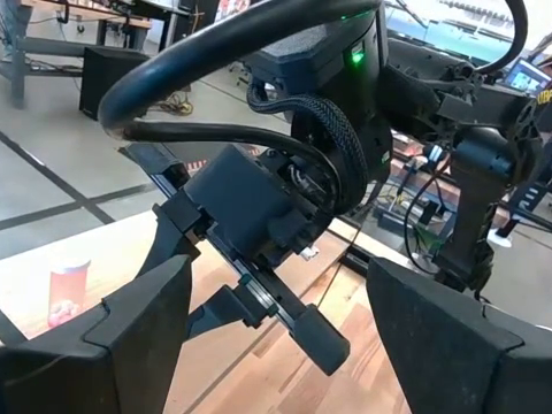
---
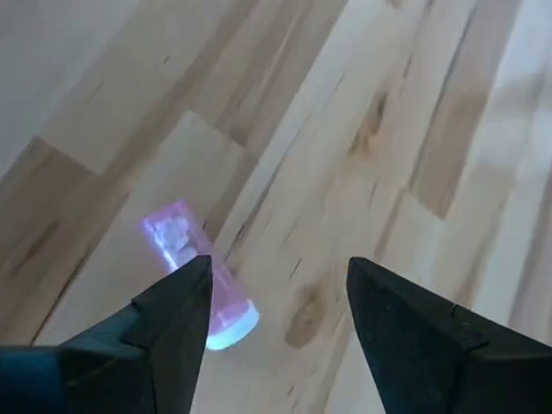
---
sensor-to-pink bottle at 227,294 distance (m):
0.17
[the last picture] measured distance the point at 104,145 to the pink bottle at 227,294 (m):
0.09
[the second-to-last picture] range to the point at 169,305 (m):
0.08
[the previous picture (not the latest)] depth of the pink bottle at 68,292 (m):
0.25
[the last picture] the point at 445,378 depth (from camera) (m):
0.07
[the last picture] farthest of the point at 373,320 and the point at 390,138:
point at 390,138
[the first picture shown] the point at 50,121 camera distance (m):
2.84
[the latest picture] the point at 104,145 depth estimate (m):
0.16
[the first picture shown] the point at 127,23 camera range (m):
3.27
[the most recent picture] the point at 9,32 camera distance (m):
0.14
